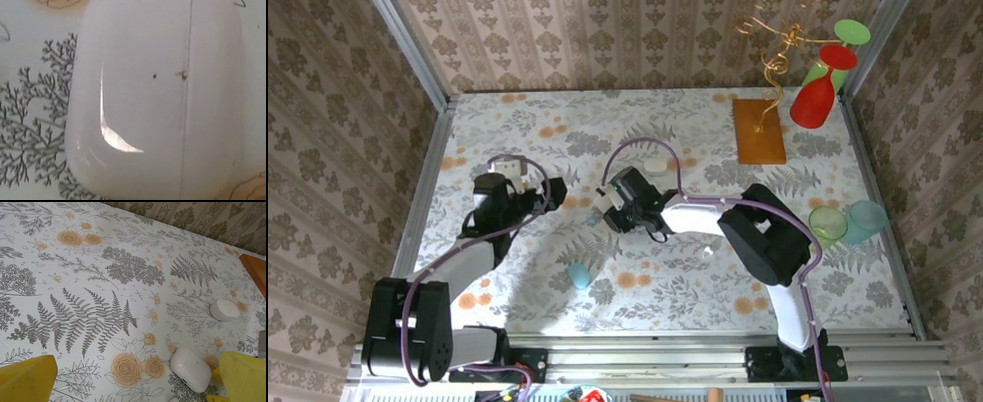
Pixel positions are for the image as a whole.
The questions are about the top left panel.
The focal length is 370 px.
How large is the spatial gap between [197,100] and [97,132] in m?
0.03

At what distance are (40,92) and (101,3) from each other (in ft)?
0.11

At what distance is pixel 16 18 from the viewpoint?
11.6cm

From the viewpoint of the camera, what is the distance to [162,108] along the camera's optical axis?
8.9 cm

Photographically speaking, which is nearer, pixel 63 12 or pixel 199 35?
pixel 199 35

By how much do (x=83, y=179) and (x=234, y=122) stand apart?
1.68 inches

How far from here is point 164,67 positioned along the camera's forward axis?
0.299ft

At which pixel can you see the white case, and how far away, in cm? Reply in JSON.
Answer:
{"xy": [153, 92], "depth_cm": 8.9}

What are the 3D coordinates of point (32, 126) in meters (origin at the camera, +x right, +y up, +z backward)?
(-0.029, -0.008, -0.109)

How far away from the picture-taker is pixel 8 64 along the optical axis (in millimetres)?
113

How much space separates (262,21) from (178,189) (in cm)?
5.9

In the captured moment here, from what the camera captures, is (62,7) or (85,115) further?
(62,7)

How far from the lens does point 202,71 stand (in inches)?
3.62

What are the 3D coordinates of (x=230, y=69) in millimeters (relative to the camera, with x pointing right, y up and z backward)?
(26, 8, -96)

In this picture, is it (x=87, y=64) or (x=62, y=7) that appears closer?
(x=87, y=64)

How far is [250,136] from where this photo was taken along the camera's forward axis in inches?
4.13

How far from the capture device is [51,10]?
116 mm

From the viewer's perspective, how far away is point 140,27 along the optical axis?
0.10m
